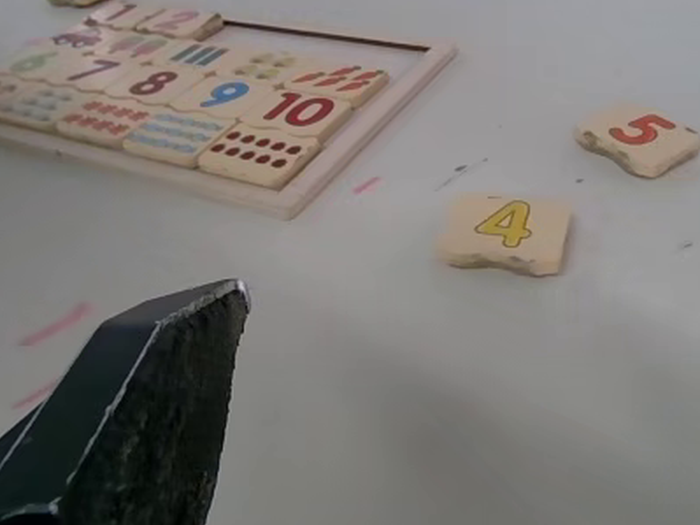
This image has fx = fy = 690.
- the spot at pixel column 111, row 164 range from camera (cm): 25
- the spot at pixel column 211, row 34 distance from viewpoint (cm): 34
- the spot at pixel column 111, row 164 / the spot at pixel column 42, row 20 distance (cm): 18
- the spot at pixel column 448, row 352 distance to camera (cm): 17
